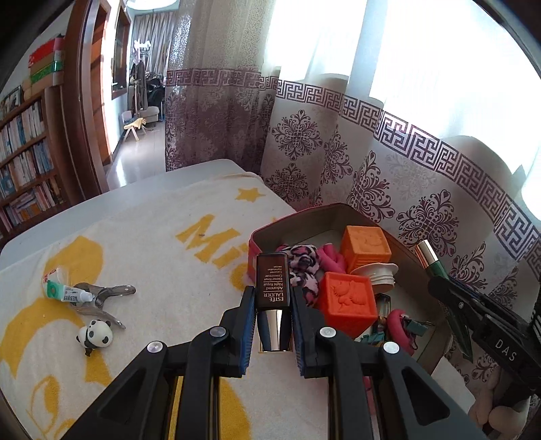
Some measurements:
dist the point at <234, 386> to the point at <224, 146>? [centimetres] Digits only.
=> 54.3
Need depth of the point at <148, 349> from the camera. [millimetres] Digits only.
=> 63
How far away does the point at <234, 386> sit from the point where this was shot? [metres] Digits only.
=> 0.160
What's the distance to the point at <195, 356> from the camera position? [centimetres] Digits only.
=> 6.4
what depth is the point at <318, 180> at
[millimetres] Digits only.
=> 509
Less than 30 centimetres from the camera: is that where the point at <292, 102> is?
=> Nope.
